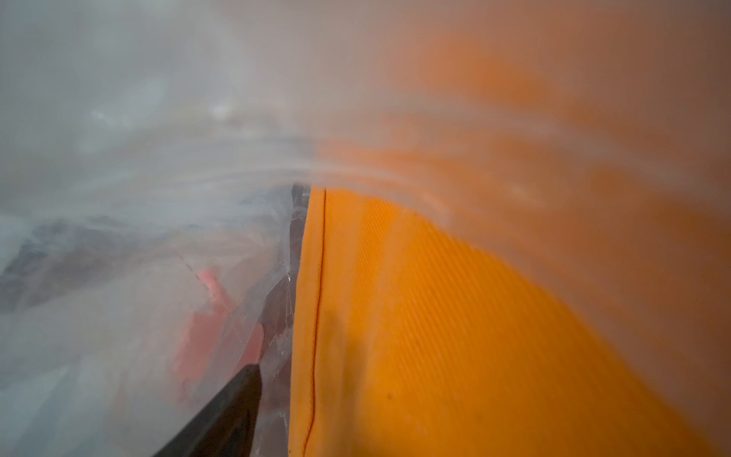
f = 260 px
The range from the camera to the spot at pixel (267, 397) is 14.5 inches.
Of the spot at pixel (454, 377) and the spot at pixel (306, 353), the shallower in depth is the spot at pixel (454, 377).
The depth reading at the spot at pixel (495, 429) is 2.7 inches.
